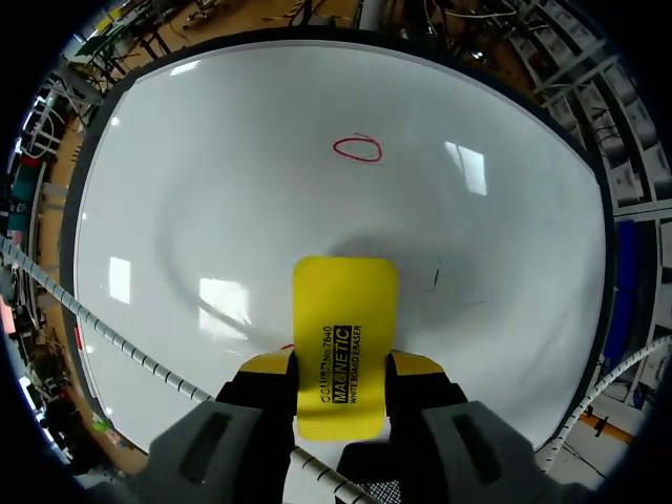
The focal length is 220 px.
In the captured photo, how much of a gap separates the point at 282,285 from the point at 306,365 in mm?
72

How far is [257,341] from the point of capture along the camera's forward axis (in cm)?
14.9

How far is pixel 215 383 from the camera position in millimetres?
145

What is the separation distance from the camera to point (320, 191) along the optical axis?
0.15 meters

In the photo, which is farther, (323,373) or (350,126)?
(350,126)

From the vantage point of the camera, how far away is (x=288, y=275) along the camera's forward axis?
0.497 ft

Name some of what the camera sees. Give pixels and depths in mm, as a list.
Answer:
- small dark tick (436, 278): 158 mm

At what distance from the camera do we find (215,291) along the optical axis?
148 millimetres

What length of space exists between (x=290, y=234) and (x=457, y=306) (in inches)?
5.55

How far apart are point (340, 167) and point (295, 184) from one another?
1.40 inches

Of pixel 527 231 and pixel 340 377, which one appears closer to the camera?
pixel 340 377

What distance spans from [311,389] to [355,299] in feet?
0.16

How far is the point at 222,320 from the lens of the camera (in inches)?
5.80

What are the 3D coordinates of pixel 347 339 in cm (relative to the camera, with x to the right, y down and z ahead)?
(0.2, 3.6, 9.2)

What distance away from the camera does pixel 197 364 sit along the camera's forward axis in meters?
0.14

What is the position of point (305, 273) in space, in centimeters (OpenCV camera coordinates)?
(-1.6, 0.7, 9.4)

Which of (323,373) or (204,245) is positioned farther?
(204,245)

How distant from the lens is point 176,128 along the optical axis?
146 mm
